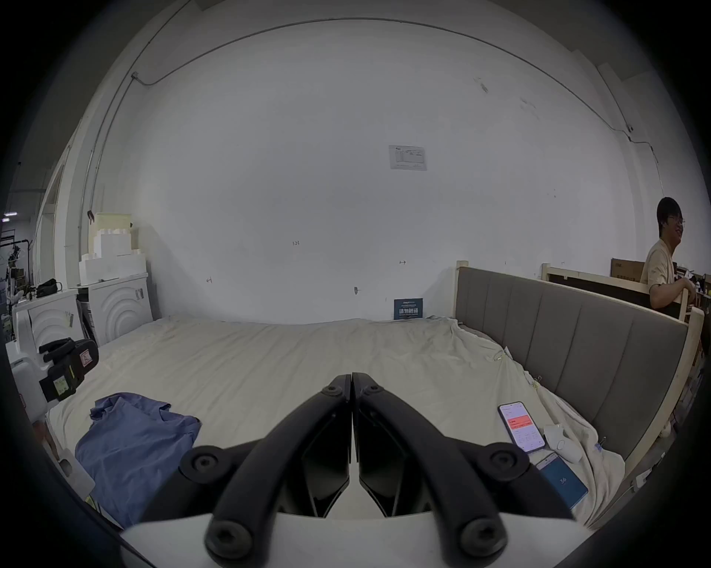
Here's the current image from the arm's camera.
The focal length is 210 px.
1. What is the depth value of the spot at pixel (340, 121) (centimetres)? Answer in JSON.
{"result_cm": 104.0}
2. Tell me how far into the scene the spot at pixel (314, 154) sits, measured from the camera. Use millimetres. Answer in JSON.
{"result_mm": 1076}
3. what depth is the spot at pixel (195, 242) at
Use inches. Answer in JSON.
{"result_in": 45.0}
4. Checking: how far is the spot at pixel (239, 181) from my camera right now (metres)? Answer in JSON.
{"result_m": 1.089}
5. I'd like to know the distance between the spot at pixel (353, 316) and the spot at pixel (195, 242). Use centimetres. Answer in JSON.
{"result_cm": 117.8}
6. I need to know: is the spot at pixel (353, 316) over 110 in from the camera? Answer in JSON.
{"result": false}
